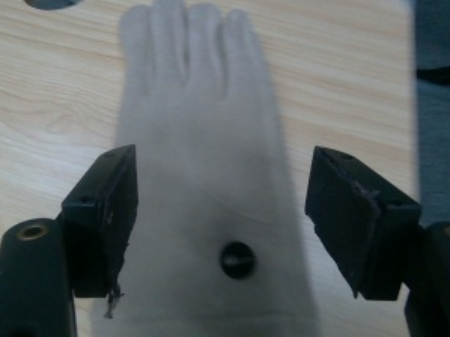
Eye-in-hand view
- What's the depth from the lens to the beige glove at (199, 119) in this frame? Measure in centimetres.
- Approximately 15.9 centimetres.
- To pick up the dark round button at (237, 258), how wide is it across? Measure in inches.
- I'd estimate 0.5 inches.
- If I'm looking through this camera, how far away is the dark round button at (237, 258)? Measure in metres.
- Estimated at 0.129 metres.
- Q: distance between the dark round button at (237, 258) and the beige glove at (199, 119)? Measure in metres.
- Somewhere around 0.066 metres.
